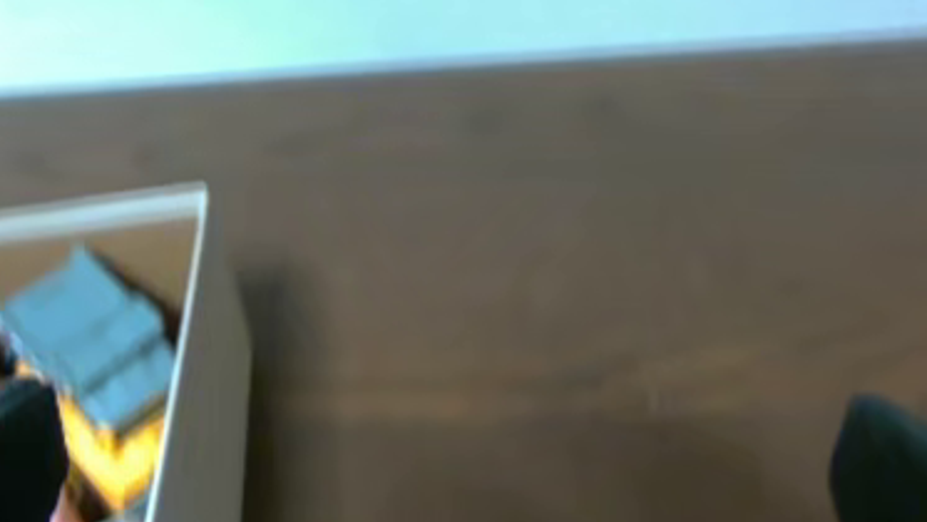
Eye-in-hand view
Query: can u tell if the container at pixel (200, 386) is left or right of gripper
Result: left
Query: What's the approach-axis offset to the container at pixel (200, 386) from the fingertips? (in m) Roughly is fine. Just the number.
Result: 0.16
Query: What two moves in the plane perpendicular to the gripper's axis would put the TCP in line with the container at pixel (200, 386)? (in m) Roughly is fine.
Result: 0.09 to the left, 0.13 down
